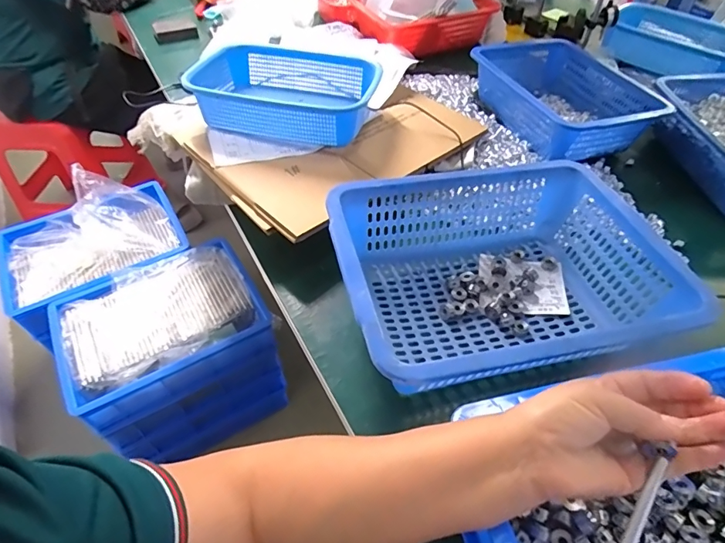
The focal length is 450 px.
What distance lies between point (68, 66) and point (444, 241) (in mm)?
1298

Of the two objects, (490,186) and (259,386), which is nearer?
(490,186)

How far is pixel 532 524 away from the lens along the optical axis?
1.292ft

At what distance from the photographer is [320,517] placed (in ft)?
0.992

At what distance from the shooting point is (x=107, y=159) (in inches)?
69.33

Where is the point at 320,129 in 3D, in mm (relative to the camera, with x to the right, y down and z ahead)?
(-63, -210, 658)

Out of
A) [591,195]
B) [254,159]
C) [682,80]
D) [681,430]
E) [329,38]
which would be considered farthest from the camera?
[329,38]

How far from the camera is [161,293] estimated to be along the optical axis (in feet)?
3.260

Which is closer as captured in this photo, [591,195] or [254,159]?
[591,195]

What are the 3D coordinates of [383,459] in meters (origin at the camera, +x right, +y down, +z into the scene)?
(0.014, 0.132, 0.312)

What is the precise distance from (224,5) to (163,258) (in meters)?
0.657

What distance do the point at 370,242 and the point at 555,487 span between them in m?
0.365

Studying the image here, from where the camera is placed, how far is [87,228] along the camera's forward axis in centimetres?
107.3

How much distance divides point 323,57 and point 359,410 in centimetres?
59.4

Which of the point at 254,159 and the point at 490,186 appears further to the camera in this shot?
the point at 254,159

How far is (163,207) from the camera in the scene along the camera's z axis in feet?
3.967

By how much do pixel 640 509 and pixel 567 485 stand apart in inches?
1.72

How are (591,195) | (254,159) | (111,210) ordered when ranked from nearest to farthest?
(591,195) < (254,159) < (111,210)

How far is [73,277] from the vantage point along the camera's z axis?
3.466 ft

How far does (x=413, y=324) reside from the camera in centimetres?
55.4

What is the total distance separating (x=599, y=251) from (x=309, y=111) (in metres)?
0.433

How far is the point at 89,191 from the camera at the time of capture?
1.123 metres

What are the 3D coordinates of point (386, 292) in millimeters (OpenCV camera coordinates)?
(30, 28, 577)
